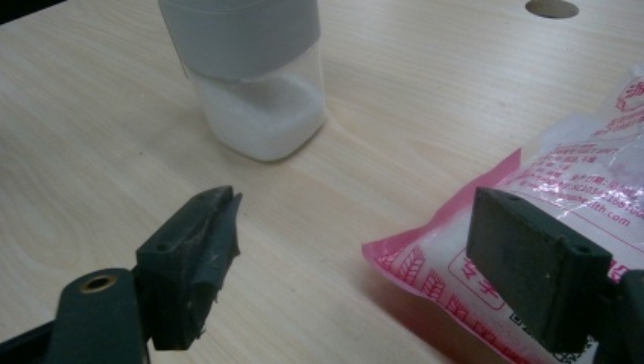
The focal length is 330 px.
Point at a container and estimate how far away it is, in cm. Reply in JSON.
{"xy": [254, 84], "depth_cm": 18.1}
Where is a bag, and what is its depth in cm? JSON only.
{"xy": [577, 190], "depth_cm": 12.9}
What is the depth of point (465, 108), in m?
0.249
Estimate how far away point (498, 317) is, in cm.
12.2
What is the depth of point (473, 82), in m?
0.270
